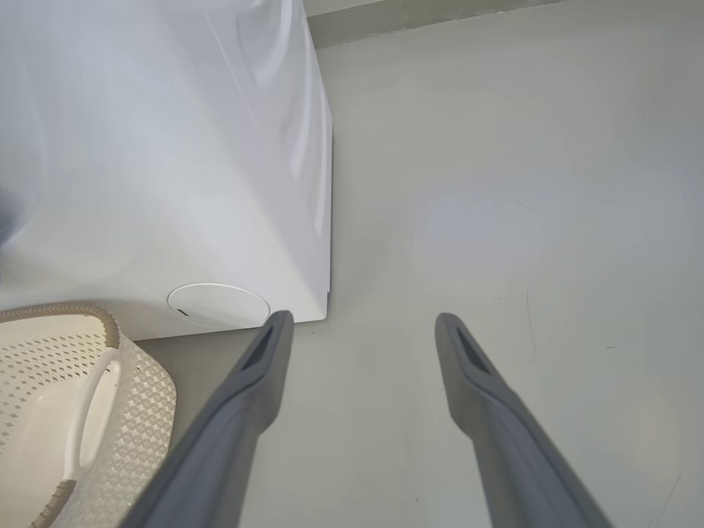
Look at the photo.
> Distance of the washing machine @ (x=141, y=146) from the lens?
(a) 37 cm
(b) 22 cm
(b)
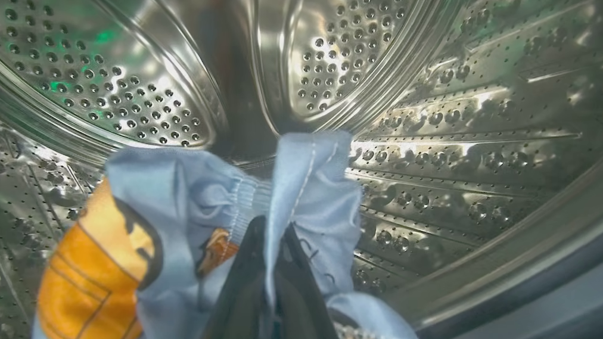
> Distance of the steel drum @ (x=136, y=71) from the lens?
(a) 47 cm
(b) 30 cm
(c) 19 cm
(b)
